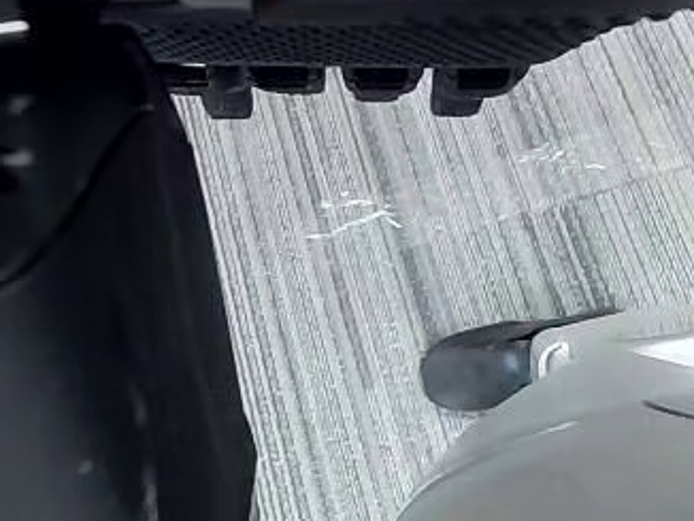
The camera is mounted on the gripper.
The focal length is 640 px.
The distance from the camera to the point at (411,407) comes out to 0.619 meters.
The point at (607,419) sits 0.137 meters from the camera.
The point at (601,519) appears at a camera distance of 0.104 meters.
